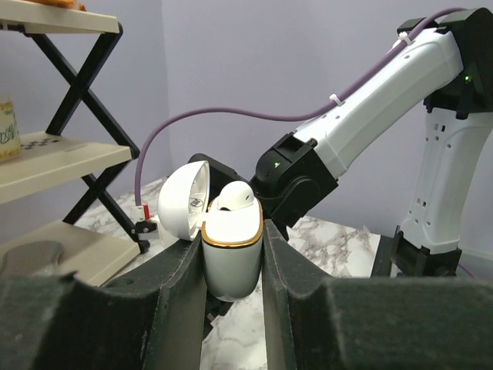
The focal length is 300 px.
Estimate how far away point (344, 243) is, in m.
0.70
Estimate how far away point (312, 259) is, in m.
0.64
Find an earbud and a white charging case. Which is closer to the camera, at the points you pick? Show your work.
Earbud: pixel (236, 196), depth: about 12.9 cm
White charging case: pixel (232, 233), depth: about 10.7 cm
Compare the depths: 10.7 < 12.9
Answer: white charging case
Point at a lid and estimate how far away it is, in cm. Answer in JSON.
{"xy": [183, 196], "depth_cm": 10.3}
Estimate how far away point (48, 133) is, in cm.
61.2
